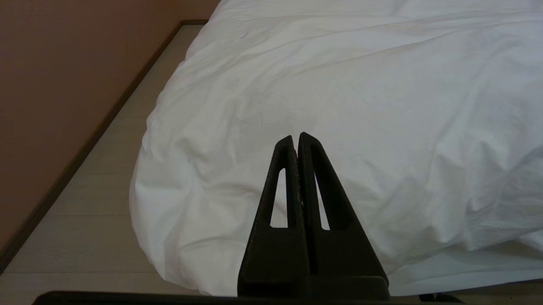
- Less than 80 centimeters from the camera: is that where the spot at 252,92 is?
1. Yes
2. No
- 1. Yes
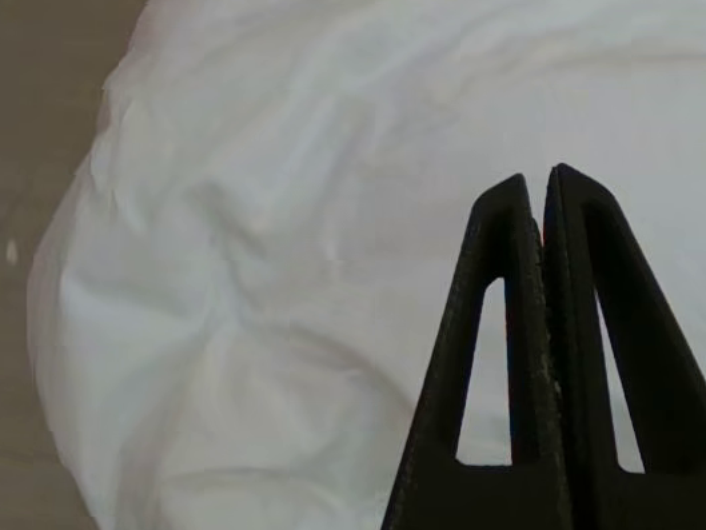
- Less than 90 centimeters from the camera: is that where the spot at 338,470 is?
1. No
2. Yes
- 2. Yes
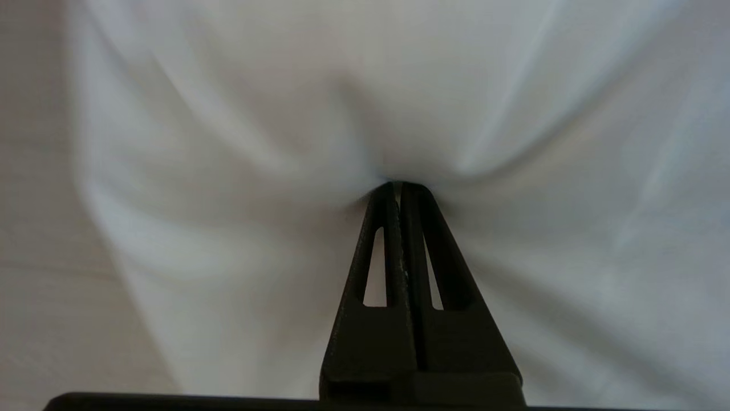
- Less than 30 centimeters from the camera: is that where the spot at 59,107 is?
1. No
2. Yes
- 1. No
